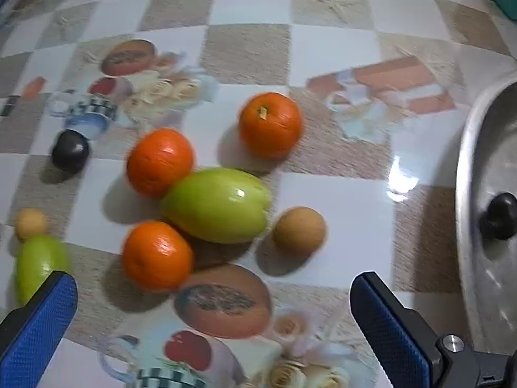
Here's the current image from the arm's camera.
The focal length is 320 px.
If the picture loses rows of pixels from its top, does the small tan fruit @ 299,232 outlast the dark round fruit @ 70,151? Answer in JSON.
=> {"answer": "yes"}
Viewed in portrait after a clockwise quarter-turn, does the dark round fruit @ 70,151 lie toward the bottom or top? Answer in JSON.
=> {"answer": "top"}
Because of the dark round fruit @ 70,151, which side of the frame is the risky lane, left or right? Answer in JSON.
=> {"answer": "left"}
